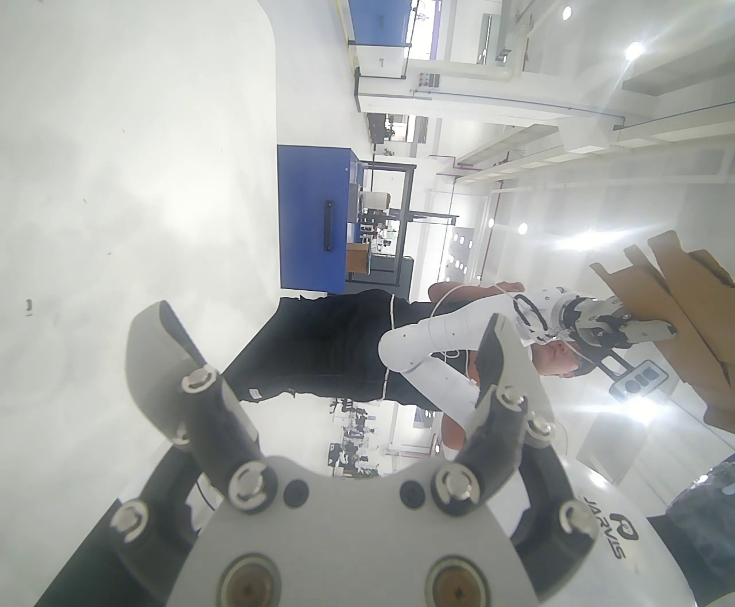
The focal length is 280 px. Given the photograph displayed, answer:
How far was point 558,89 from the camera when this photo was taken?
4.408m

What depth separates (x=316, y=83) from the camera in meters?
3.062

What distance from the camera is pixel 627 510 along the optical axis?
11.87 inches

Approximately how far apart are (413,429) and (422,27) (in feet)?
26.792

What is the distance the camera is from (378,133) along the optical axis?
21.601 ft

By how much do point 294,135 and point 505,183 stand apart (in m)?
6.049

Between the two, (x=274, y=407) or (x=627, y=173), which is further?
(x=627, y=173)

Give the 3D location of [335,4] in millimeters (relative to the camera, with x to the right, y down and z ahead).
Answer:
(-288, -3908, 3342)

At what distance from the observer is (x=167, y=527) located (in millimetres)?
63

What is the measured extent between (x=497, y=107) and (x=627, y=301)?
610.0cm

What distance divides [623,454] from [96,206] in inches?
244.94

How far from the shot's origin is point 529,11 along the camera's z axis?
3.953 meters

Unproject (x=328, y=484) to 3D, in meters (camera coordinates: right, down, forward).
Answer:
(-0.006, 0.040, 0.060)

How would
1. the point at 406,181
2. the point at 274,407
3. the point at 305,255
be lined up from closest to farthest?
the point at 305,255 < the point at 406,181 < the point at 274,407

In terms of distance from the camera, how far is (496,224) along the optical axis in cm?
688.1

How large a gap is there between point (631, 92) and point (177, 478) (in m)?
6.770

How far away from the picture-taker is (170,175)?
0.295 m

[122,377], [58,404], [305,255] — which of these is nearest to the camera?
[58,404]

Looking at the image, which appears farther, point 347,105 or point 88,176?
point 347,105

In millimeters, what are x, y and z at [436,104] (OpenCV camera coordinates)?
(1503, -3765, 5083)

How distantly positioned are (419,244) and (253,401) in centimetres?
631.7

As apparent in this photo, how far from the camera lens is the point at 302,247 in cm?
78.9

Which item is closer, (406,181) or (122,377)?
(122,377)
